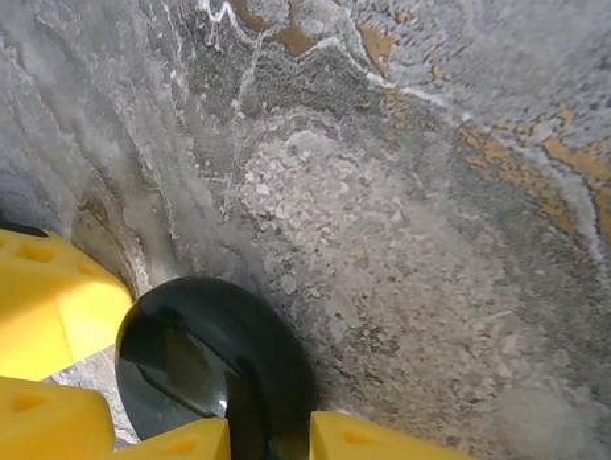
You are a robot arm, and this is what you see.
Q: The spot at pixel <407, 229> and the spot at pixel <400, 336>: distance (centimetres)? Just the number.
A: 1.9
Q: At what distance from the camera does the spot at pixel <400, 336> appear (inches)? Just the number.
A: 3.5
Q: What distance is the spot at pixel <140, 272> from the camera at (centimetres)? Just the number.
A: 13.2
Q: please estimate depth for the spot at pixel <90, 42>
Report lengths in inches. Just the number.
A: 4.7
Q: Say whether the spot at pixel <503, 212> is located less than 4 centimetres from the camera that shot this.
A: no
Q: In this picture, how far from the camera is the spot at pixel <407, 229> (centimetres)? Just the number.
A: 8.3
